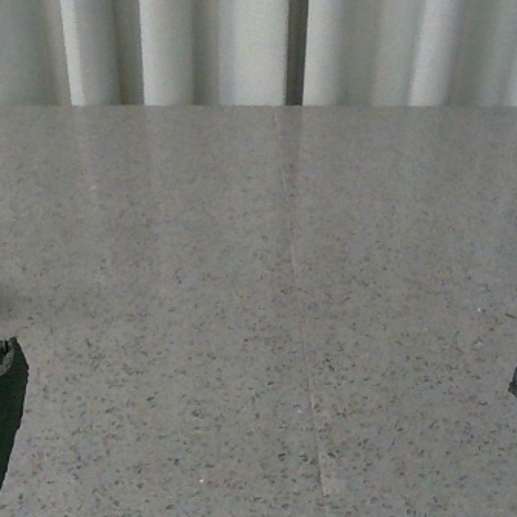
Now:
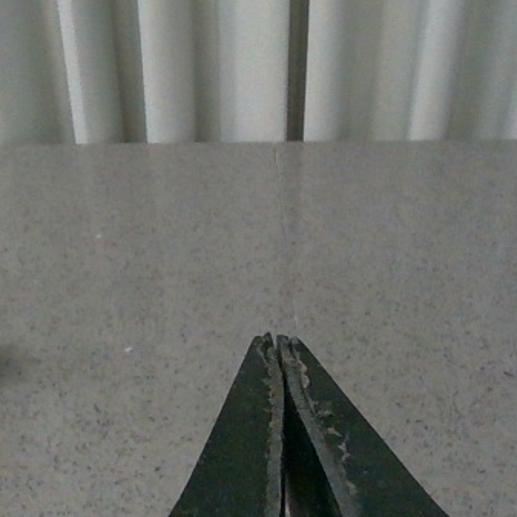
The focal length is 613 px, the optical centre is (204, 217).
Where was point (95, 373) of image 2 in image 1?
[88, 311]
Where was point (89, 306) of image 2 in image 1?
[82, 249]
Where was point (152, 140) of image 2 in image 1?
[149, 103]
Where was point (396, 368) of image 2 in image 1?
[396, 309]
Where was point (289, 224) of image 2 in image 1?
[287, 179]
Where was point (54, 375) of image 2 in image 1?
[45, 312]
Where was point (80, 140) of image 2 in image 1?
[76, 102]
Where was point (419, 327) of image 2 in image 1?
[419, 272]
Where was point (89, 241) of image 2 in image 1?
[84, 192]
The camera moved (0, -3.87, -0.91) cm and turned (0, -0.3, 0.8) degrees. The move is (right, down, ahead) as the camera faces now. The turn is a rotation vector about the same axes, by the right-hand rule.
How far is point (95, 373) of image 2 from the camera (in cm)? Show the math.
Match in image 1: (88, 311)
Lens distortion: small
Corrected for the turn = (88, 311) rotated by (0, 0.3, -0.8) degrees = (93, 312)
Parallax in y = 312 - 373 = -61 px
Pixels from centre = 312 - 217 = 95 px
Depth = (focal length * move down - pixels from centre * move ahead) / parallax = (613 * (-3.87) - 95 * (-0.91)) / (-61) = (-2372.31 - (-86.45)) / (-61) = -2285.86 / (-61) = 37.5 cm
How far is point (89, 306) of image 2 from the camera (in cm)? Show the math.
Match in image 1: (82, 249)
Lens distortion: small
Corrected for the turn = (82, 249) rotated by (0, 0.3, -0.8) degrees = (86, 251)
Parallax in y = 251 - 306 = -55 px
Pixels from centre = 251 - 217 = 34 px
Depth = (focal length * move down - pixels from centre * move ahead) / parallax = (613 * (-3.87) - 34 * (-0.91)) / (-55) = (-2372.31 - (-30.94)) / (-55) = -2341.37 / (-55) = 42.6 cm
